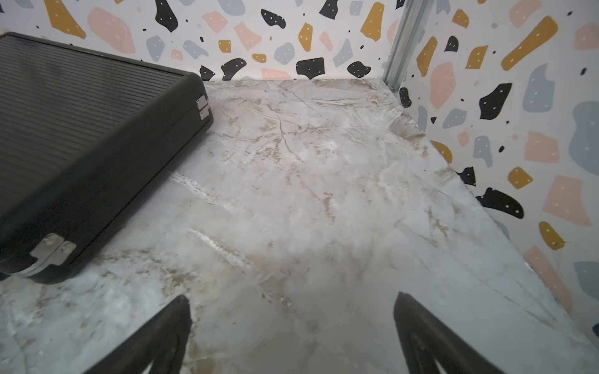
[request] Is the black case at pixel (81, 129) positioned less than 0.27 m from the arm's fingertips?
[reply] yes
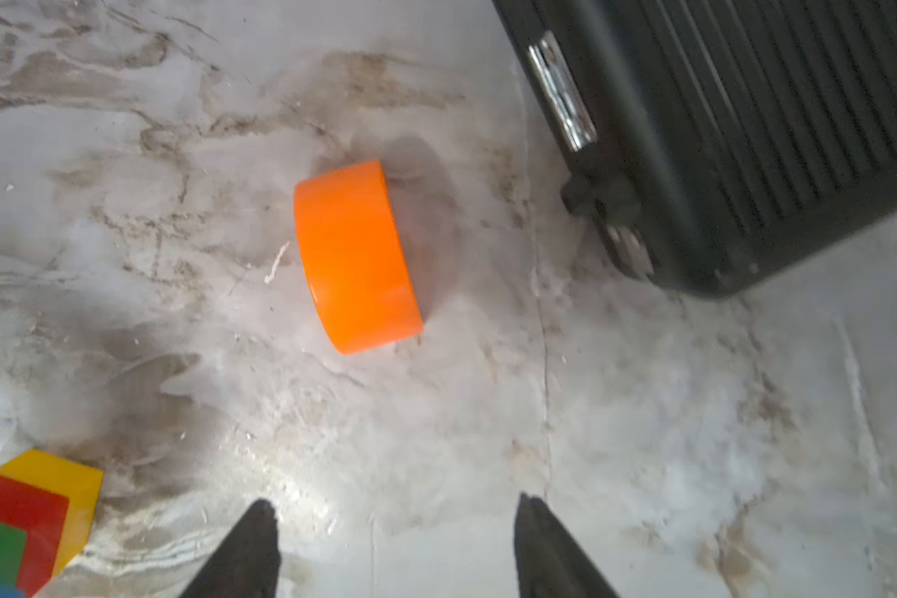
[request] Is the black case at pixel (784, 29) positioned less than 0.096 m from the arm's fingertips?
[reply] no
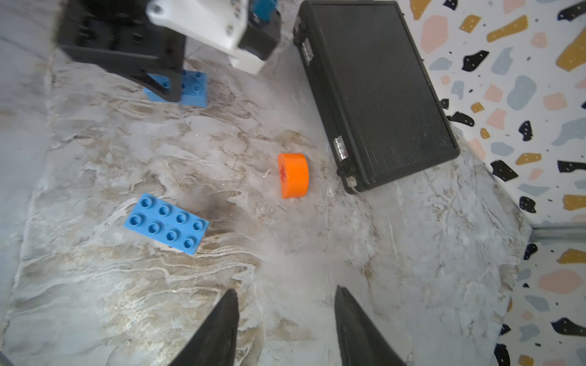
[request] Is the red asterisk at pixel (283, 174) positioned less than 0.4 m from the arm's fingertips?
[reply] yes
